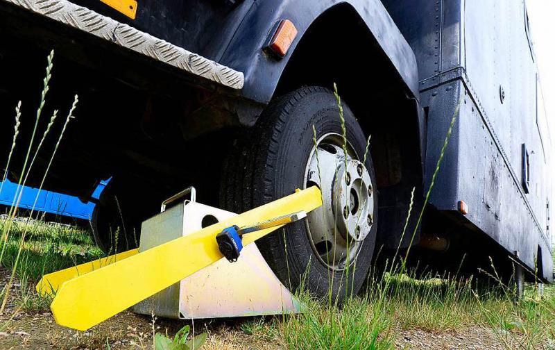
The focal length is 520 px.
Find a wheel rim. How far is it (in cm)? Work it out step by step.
Location: (339, 202)
Endpoints: (335, 134), (342, 269)
Span in pixels = √((342 − 335)² + (269 − 134)²) = 135 px
Actual span ≈ 48.8 cm
Distance from the camera = focal length × actual span / span in pixels = 520 × 48.8 / 135 = 188.0 cm
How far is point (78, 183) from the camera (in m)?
2.533
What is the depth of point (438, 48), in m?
2.437
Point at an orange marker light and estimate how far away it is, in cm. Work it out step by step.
Location: (283, 37)
Endpoints: (276, 53), (290, 21)
Span in pixels = √((290 − 276)² + (53 − 21)²) = 35 px
Actual span ≈ 10.3 cm
Distance from the camera = focal length × actual span / span in pixels = 520 × 10.3 / 35 = 153.0 cm
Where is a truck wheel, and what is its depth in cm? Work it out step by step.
Location: (307, 166)
Endpoints: (282, 97), (340, 297)
Span in pixels = √((340 − 282)² + (297 − 97)²) = 208 px
Actual span ≈ 70.8 cm
Distance from the camera = focal length × actual span / span in pixels = 520 × 70.8 / 208 = 177.0 cm
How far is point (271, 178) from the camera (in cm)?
161.1
